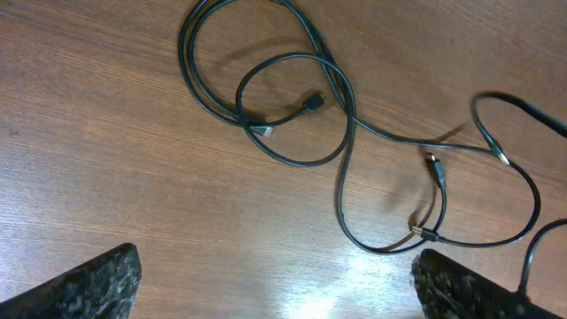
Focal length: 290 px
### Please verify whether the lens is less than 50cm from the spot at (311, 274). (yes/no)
Yes.

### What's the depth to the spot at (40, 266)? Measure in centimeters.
~28.5cm.

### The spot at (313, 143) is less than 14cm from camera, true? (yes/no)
No.

